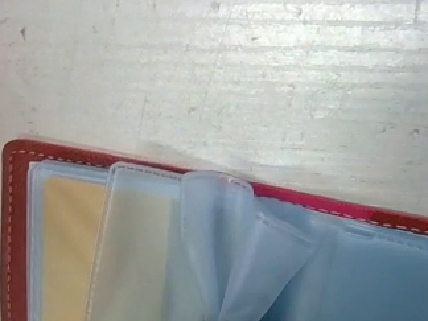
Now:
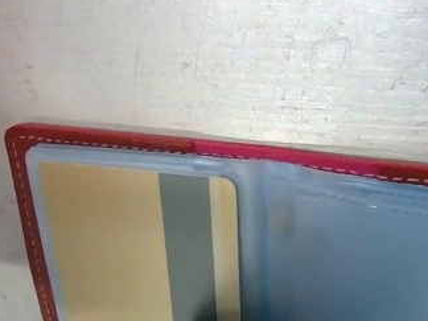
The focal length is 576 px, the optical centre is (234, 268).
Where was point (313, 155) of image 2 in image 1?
[312, 197]
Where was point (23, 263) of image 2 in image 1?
[0, 306]
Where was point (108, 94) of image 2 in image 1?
[113, 135]
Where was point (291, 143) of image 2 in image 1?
[289, 181]
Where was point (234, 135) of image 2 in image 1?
[234, 174]
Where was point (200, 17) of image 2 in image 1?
[209, 67]
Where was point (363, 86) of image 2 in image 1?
[357, 129]
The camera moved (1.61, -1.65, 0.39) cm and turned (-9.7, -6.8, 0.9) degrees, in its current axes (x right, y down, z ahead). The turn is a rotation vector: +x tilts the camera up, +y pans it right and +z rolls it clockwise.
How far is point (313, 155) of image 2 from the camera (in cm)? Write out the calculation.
Match in image 1: (312, 197)
Lens distortion: small
Corrected for the turn = (312, 197) rotated by (9.7, 6.8, -0.9) degrees = (386, 90)
Disparity in x = 386 - 313 = 73 px
Pixels from centre = 386 - 234 = 152 px
Depth = (focal length * move right - pixels from centre * move ahead) / disparity = (576 * 1.61 - 152 * 0.39) / 73 = (927.36 - 59.28) / 73 = 868.08 / 73 = 11.9 cm
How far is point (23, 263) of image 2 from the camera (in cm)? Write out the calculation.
Match in image 1: (0, 306)
Lens distortion: small
Corrected for the turn = (0, 306) rotated by (9.7, 6.8, -0.9) degrees = (76, 212)
Disparity in x = 76 - 23 = 53 px
Pixels from centre = 76 - 234 = -158 px
Depth = (focal length * move right - pixels from centre * move ahead) / disparity = (576 * 1.61 - (-158) * 0.39) / 53 = (927.36 - (-61.62)) / 53 = 988.98 / 53 = 18.7 cm
